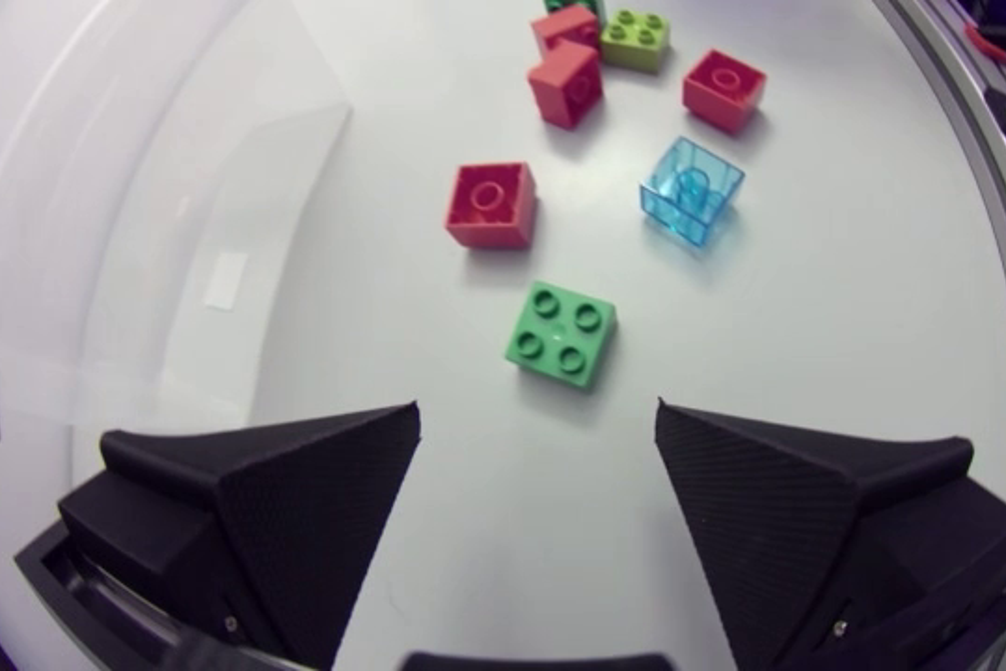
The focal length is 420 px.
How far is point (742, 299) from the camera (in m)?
0.155
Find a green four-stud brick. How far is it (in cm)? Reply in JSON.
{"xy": [563, 334], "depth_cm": 15.2}
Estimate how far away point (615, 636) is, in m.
0.125
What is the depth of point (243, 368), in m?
0.204
